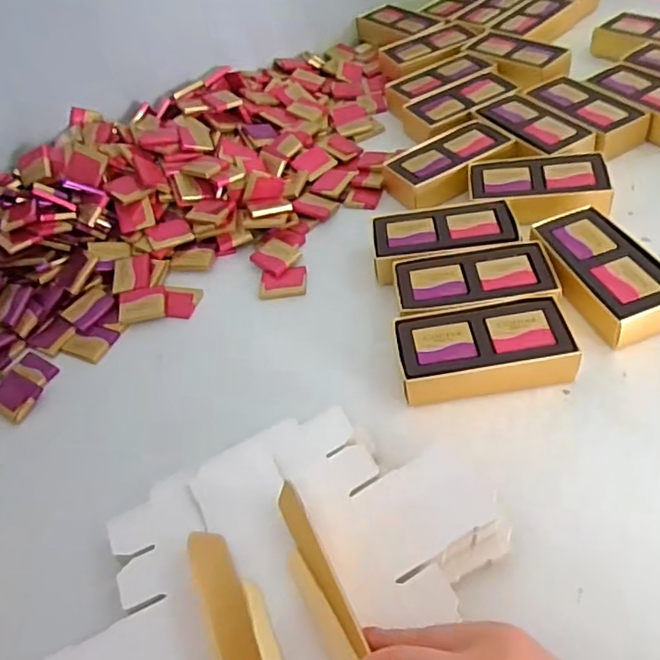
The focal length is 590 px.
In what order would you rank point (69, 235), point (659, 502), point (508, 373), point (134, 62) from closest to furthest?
point (659, 502) → point (508, 373) → point (69, 235) → point (134, 62)

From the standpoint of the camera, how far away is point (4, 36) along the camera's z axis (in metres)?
0.629

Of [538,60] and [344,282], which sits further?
[538,60]

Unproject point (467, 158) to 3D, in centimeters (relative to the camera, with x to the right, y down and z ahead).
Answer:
(12.7, -15.8, 53.9)

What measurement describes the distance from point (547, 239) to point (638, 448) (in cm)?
16.7

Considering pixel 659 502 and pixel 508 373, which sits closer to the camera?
pixel 659 502

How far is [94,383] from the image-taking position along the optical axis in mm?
463

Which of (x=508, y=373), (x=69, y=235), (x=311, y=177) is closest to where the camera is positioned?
(x=508, y=373)

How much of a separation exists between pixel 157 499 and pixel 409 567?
0.154m

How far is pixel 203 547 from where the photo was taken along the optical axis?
1.026 ft

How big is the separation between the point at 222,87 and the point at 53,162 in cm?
21.5

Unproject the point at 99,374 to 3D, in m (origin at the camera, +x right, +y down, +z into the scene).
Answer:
(-0.182, 0.035, 0.470)

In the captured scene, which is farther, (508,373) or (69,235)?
(69,235)

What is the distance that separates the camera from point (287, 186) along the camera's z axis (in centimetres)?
60.0

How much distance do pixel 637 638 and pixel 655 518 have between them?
6.8cm

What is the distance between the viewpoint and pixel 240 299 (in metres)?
0.506

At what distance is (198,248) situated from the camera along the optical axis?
0.559m

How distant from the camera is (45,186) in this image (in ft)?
1.847

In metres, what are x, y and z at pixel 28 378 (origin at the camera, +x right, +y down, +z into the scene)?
(-0.237, 0.038, 0.468)

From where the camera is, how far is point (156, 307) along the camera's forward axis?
507 millimetres

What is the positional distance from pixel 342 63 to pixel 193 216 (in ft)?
1.124

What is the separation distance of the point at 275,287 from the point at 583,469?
0.275 metres

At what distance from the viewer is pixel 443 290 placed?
0.435 meters
